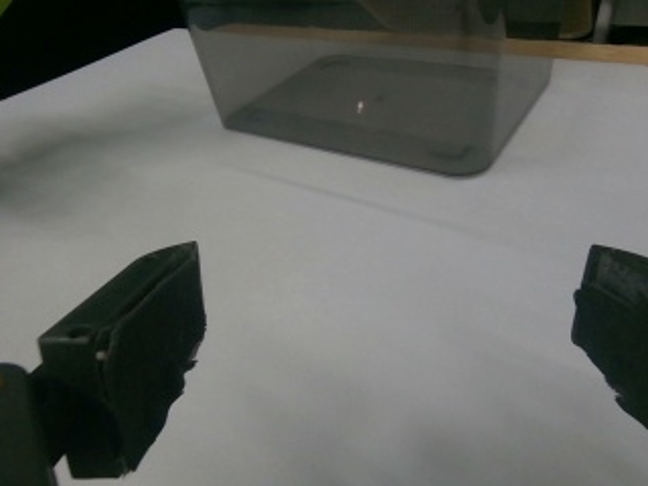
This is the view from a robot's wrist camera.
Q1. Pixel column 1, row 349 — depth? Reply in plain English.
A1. I'd say 21.9 cm.

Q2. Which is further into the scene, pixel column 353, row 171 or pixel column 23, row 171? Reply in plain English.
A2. Pixel column 23, row 171 is the more distant one.

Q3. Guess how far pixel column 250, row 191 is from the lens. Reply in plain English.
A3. That's 28.5 cm.

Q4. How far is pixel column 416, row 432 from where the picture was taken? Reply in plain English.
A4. It's roughly 15.2 cm from the lens.

